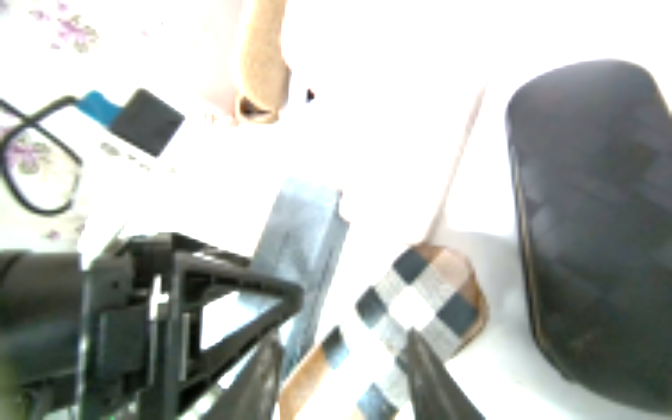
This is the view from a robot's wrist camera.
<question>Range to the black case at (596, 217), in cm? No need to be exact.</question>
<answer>11 centimeters</answer>
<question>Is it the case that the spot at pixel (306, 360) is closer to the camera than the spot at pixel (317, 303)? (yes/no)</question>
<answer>Yes</answer>
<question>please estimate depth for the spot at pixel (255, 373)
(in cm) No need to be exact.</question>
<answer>7 centimeters</answer>
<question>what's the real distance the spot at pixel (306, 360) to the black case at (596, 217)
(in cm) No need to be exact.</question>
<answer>17 centimeters</answer>
